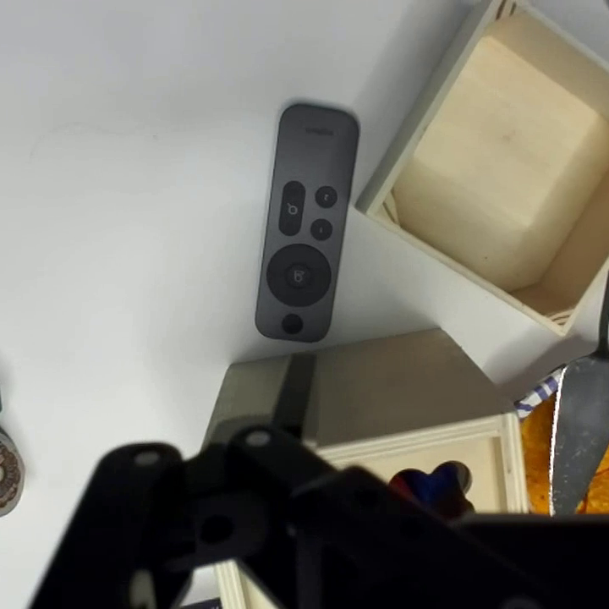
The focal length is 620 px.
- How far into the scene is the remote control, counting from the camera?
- 37.1 centimetres
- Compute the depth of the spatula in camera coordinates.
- 38.2 centimetres
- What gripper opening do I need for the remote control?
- 4.7 centimetres
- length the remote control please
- 14.2 centimetres
